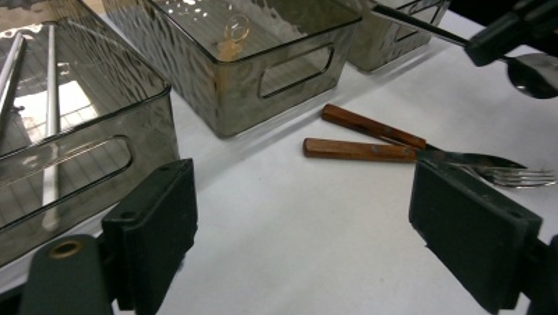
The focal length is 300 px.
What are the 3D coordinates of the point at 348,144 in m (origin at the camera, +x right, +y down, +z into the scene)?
(0.059, -0.011, 0.260)

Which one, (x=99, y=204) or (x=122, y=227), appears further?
(x=99, y=204)

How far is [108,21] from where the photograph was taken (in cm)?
35.6

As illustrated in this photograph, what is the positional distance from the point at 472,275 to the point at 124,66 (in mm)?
239

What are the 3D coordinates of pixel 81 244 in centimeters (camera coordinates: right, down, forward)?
(-4.2, 1.8, 6.4)

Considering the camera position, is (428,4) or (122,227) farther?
(428,4)

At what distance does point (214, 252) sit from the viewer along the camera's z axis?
197 millimetres

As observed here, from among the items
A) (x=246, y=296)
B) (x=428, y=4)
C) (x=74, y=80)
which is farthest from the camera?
(x=428, y=4)

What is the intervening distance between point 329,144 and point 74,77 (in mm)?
243

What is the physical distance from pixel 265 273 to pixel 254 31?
0.295 m

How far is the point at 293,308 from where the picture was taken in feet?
0.594

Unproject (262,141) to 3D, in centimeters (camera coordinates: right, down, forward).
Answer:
(-1.4, -1.4, 26.3)

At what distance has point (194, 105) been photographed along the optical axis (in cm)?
26.5

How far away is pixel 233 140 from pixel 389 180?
0.137m

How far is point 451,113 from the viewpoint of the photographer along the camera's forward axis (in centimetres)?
32.4

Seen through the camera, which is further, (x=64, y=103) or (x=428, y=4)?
(x=428, y=4)

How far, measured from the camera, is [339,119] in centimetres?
28.3

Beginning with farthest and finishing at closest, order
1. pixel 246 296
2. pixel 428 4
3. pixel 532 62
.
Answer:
1. pixel 428 4
2. pixel 532 62
3. pixel 246 296

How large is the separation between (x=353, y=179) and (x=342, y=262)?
73mm

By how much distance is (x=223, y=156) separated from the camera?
0.812 feet

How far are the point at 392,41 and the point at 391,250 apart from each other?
0.235 m

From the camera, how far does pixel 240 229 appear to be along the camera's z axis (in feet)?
0.688

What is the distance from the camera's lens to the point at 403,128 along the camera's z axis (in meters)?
0.297
